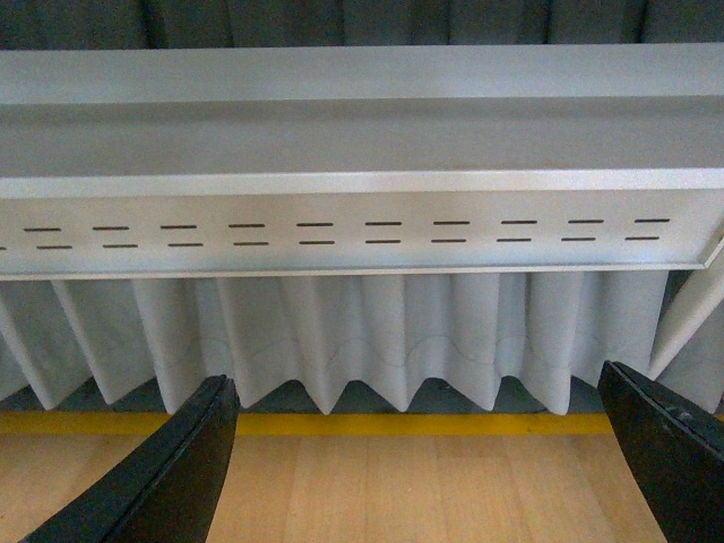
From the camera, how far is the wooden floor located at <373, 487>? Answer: ~71 cm.
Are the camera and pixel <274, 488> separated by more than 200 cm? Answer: Nope.
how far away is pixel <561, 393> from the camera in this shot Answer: ~69 cm.
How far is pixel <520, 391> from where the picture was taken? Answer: ~80 cm.
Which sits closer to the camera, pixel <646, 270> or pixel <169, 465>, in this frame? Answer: Pixel <169, 465>.
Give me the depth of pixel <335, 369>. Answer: ~74 cm.
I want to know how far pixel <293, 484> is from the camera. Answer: ~72 cm.
